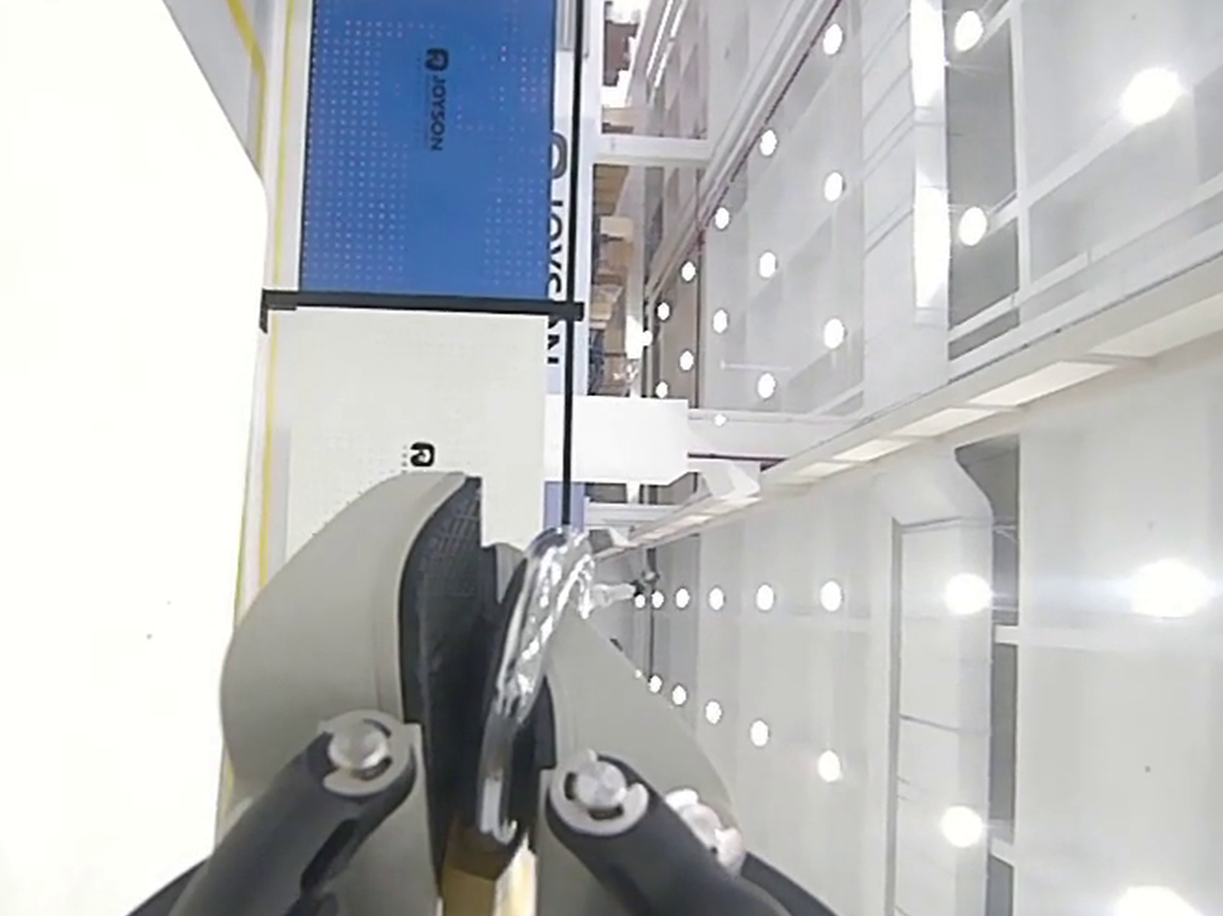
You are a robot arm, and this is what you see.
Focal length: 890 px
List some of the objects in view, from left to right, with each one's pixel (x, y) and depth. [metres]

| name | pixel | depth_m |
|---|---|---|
| ceiling light | [1153, 91] | 3.715 |
| ceiling light | [1168, 588] | 3.838 |

